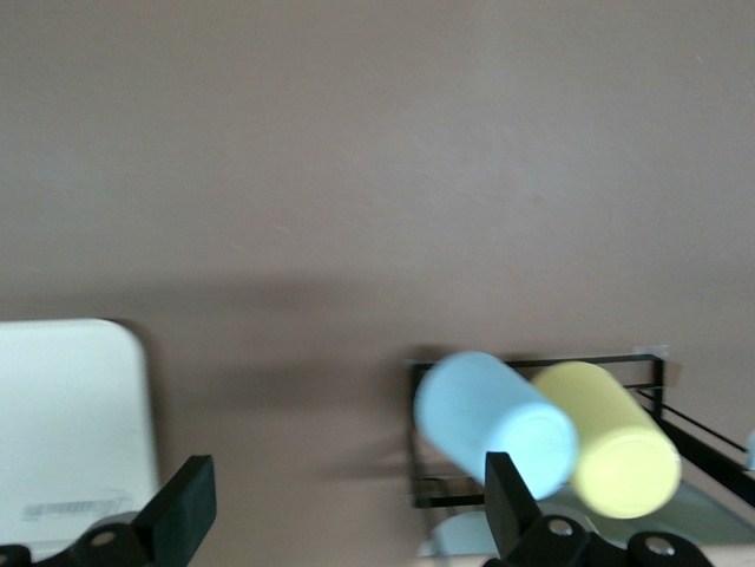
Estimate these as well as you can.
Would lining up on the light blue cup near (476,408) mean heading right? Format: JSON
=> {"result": true}
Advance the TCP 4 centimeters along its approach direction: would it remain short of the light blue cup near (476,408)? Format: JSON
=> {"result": true}
